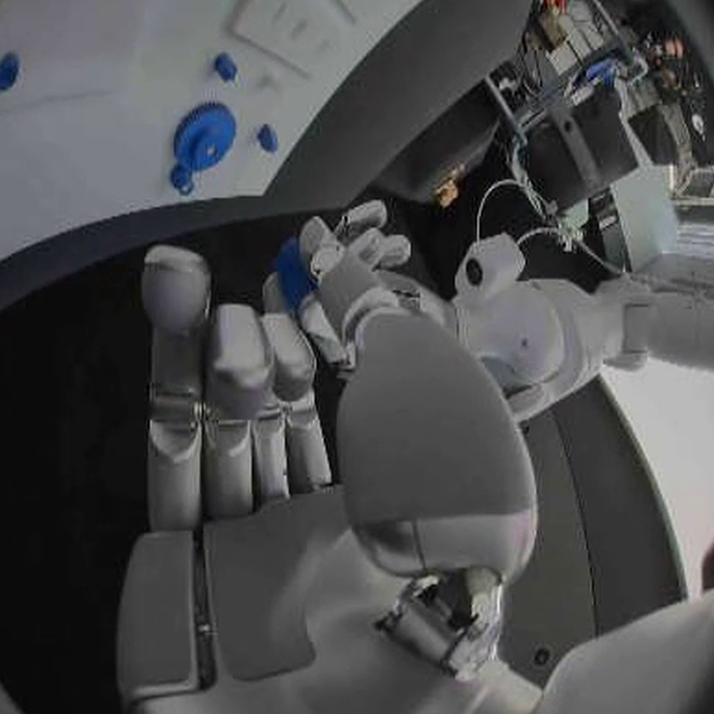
### Looking at this photo, what's the depth of pixel 402,93?
A: 17.6 centimeters
B: 31.8 centimeters
C: 9.7 centimeters
D: 5.4 centimeters
B

### I need to know if pixel 298,196 is closer than 30 centimeters to the camera.
A: Yes
B: No
B

### Could you estimate how far pixel 282,124 is from the camera?
A: 10.2 centimeters
B: 22.4 centimeters
B

### What distance is pixel 243,184 from the camera at?
A: 44.2 centimeters
B: 27.1 centimeters
B

### Please tell me whether pixel 219,176 or pixel 296,150 is farther from the camera.
A: pixel 219,176
B: pixel 296,150
B

